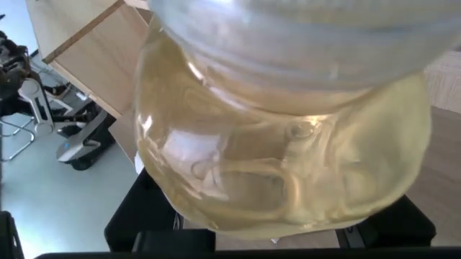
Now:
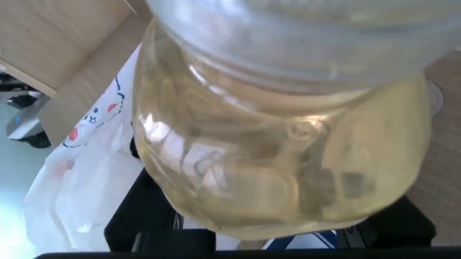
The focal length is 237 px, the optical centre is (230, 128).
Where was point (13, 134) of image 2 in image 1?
[61, 157]
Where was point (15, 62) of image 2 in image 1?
[100, 96]
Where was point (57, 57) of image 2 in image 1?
[124, 93]
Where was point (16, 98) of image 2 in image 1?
[65, 128]
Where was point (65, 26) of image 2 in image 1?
[132, 74]
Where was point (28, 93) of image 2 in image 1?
[76, 123]
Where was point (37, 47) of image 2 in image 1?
[114, 87]
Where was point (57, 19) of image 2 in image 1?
[128, 69]
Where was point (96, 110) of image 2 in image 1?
hidden
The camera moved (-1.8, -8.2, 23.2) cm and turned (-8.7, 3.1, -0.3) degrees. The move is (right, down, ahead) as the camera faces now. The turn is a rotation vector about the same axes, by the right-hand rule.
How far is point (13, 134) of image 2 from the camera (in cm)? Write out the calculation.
Match in image 1: (61, 157)
Lens distortion: small
Corrected for the turn = (61, 157) rotated by (8.7, -3.1, 0.3) degrees = (42, 120)
Parallax in x = 42 - 13 = 29 px
Pixels from centre = 42 - 230 = -188 px
Depth = (focal length × move right - pixels from centre × move ahead) / parallax = (237 × (-1.8) - (-188) × 23.2) / 29 = (-426.6 - (-4361.6)) / 29 = 3935 / 29 = 135.7 cm
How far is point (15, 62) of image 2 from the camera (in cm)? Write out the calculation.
Match in image 1: (100, 96)
Lens distortion: small
Corrected for the turn = (100, 96) rotated by (8.7, -3.1, 0.3) degrees = (78, 56)
Parallax in x = 78 - 15 = 63 px
Pixels from centre = 78 - 230 = -152 px
Depth = (focal length × move right - pixels from centre × move ahead) / parallax = (237 × (-1.8) - (-152) × 23.2) / 63 = (-426.6 - (-3526.4)) / 63 = 3099.8 / 63 = 49.2 cm
